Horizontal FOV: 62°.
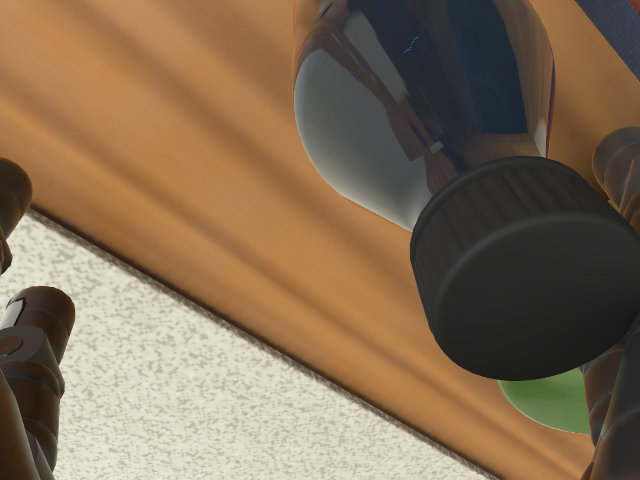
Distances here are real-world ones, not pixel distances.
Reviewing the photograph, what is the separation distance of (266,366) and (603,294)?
1.049 ft

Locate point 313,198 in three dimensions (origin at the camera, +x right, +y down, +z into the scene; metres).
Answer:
(-0.004, -0.024, 0.313)

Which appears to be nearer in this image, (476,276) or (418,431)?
(476,276)

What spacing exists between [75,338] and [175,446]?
126 mm

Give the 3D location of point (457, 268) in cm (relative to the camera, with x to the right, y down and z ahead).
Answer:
(1.7, 0.4, 6.8)

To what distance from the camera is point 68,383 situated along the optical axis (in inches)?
14.67

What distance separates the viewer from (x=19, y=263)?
315 millimetres

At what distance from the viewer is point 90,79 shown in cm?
27.0

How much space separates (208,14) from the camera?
25.5 cm

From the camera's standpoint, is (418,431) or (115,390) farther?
(418,431)

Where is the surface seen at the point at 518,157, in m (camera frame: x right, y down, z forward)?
(0.029, -0.012, 0.077)

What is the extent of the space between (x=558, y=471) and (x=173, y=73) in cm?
45.7

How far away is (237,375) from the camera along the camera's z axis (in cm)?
37.5

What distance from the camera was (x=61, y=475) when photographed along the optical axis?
431 millimetres

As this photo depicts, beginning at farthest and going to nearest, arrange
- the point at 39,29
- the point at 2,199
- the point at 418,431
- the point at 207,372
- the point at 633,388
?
the point at 418,431
the point at 207,372
the point at 39,29
the point at 2,199
the point at 633,388

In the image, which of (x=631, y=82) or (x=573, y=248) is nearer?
(x=573, y=248)

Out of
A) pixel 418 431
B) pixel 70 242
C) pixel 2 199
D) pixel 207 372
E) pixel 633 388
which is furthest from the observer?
pixel 418 431

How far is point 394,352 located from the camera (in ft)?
1.266

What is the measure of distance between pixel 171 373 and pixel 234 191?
0.146 m

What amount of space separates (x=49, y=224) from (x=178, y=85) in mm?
113

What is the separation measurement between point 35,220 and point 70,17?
0.372 ft

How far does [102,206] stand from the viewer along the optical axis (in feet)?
1.017

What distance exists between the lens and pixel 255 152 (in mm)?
295
